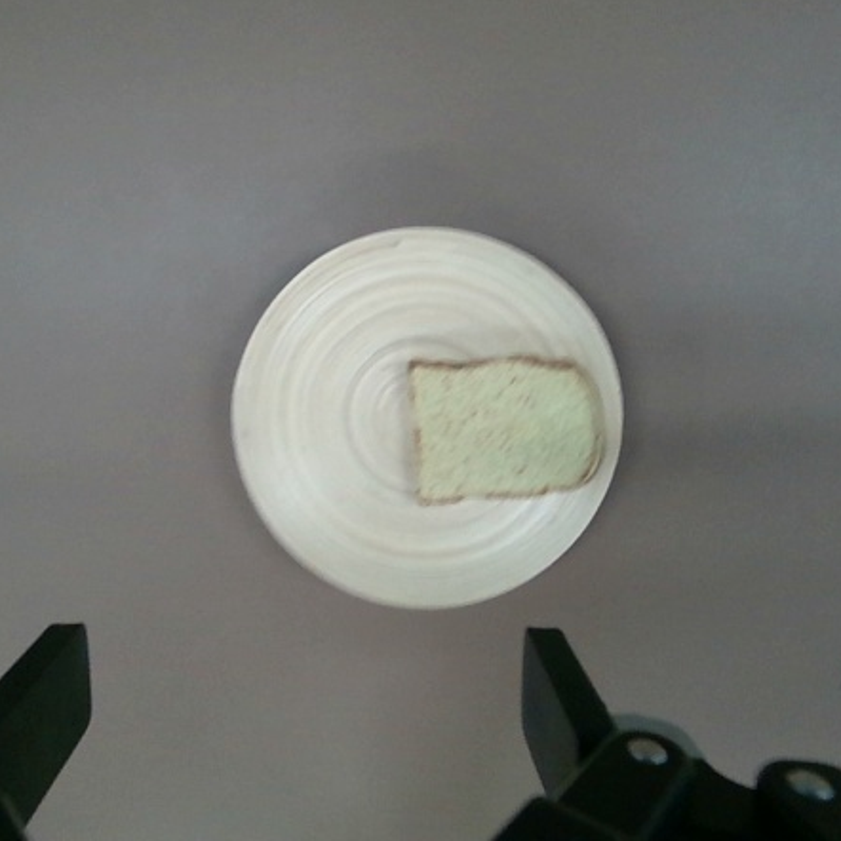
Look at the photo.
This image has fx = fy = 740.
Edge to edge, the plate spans 31.1 centimetres.
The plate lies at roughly 61.2 centimetres from the camera.
